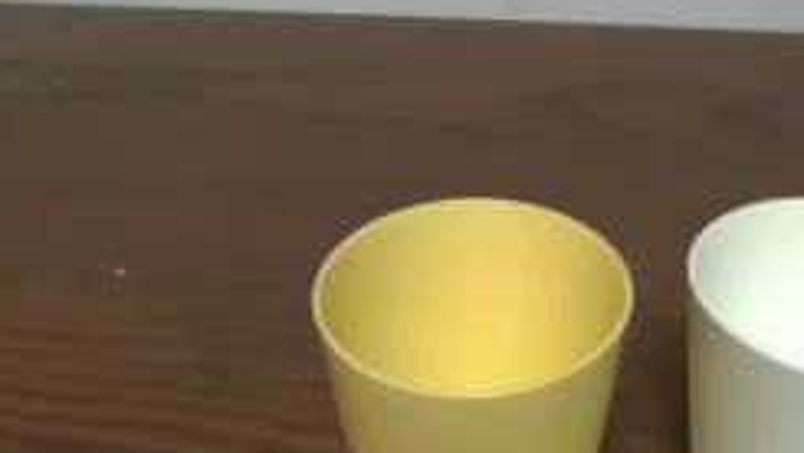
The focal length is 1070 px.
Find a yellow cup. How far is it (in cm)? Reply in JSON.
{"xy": [474, 287], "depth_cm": 29.3}
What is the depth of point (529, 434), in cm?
23.5
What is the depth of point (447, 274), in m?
0.290
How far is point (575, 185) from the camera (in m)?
0.453
